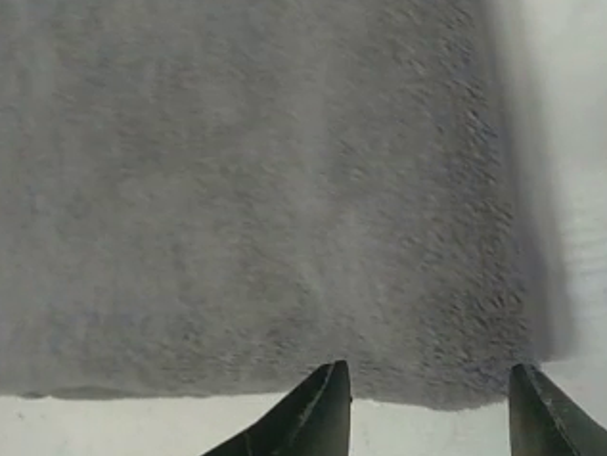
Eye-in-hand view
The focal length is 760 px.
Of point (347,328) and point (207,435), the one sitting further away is point (207,435).
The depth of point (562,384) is 213 millimetres.
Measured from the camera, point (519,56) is 194 millimetres away.
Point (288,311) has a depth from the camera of 246 millimetres.
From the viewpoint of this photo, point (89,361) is 304 millimetres away.
